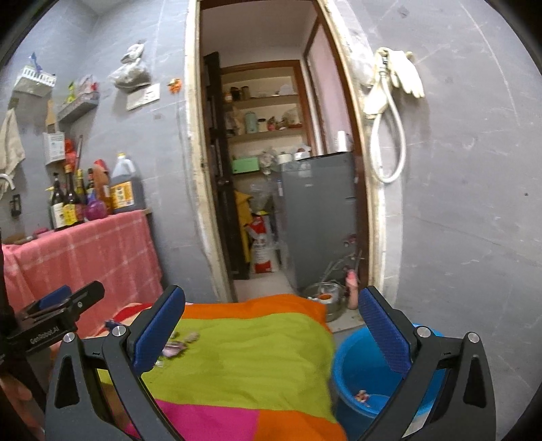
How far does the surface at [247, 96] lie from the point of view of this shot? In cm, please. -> The distance from the camera to the surface at [247, 96] is 186.5 cm.
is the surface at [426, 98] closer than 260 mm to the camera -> Nope
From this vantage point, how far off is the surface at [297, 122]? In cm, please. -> The estimated depth of the surface at [297, 122] from the camera is 196.9 cm.
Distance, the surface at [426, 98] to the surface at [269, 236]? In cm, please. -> Measured point to point, the surface at [426, 98] and the surface at [269, 236] are 151.3 cm apart.
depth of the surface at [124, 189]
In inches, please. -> The z-distance from the camera to the surface at [124, 189] is 25.9 in.
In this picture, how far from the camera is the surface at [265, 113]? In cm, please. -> Seen from the camera, the surface at [265, 113] lies at a depth of 195.8 cm.
